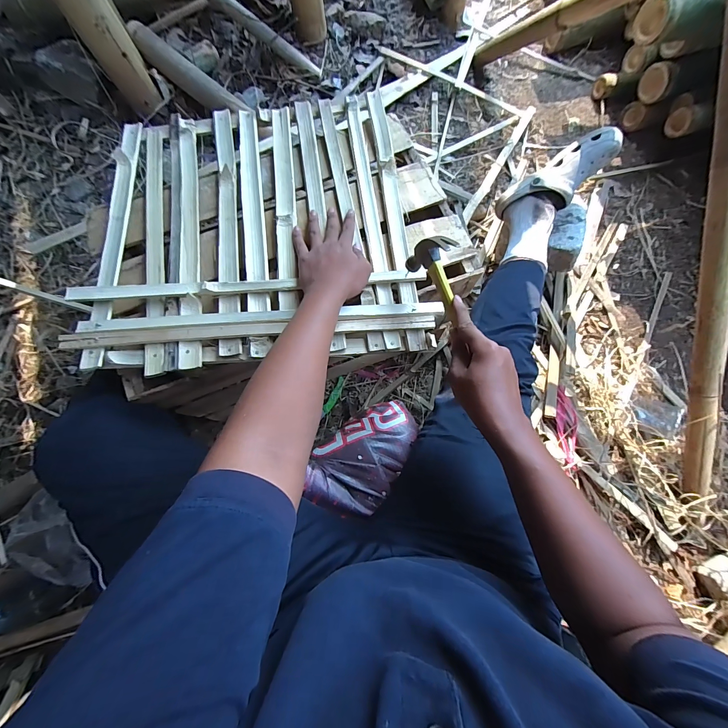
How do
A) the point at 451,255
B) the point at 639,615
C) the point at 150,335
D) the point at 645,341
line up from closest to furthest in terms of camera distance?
the point at 639,615 → the point at 150,335 → the point at 451,255 → the point at 645,341

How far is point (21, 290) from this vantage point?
79.9 centimetres

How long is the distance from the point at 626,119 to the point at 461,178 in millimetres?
583

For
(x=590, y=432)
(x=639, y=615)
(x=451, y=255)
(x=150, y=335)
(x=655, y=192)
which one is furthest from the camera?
(x=655, y=192)

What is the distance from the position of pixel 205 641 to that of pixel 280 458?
5.03 inches

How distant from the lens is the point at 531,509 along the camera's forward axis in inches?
13.76

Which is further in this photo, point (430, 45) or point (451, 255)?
point (430, 45)

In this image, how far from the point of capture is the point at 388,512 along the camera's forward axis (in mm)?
523

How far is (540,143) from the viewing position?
3.328 ft

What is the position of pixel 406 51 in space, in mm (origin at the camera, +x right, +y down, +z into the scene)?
(135, -1001, 1042)

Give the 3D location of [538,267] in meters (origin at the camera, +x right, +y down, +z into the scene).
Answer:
(0.378, -0.209, 0.705)

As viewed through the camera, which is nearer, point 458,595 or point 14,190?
point 458,595

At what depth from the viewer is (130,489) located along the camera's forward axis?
1.436 ft

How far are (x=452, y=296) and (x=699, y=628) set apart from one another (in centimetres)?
90.4

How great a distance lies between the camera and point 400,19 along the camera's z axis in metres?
1.07

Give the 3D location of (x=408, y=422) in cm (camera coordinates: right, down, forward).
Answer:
(8.4, 11.2, 61.6)

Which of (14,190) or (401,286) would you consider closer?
(401,286)

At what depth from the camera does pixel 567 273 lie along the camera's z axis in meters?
0.91

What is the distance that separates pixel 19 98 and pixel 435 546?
1560mm

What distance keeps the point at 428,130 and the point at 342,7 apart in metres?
0.49

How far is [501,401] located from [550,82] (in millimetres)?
1292

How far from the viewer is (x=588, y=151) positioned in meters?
0.70

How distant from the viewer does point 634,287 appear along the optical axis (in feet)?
3.09
